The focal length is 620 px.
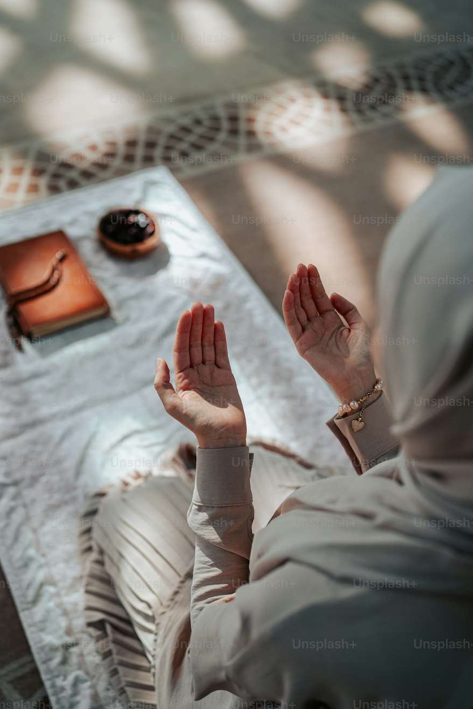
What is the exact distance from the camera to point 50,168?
275 cm

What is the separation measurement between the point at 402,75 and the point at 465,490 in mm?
3438

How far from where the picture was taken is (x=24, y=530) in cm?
172

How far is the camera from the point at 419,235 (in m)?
0.59

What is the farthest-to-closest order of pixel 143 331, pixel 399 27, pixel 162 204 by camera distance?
pixel 399 27
pixel 162 204
pixel 143 331

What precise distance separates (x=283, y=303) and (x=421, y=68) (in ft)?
9.84

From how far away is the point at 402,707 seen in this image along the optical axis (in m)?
0.71

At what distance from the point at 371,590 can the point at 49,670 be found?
113cm

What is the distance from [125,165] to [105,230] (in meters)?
0.66

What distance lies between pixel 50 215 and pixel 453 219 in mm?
2162

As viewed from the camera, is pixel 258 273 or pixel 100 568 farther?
pixel 258 273

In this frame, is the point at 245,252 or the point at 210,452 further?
the point at 245,252

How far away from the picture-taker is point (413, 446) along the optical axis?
2.11 feet

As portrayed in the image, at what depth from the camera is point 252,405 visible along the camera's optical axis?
204 centimetres

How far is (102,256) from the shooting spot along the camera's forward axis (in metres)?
2.35

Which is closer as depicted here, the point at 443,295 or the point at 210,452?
the point at 443,295

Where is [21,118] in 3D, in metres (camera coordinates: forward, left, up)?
(3.00, 1.04, 1.15)

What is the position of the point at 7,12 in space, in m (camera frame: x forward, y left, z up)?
(3.67, 1.36, 2.03)

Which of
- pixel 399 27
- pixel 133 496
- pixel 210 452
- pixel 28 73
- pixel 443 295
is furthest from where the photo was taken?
pixel 399 27

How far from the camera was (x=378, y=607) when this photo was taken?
69 cm

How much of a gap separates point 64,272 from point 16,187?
76cm

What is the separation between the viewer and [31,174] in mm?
2713

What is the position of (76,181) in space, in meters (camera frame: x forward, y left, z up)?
(2.70, 0.70, 0.76)
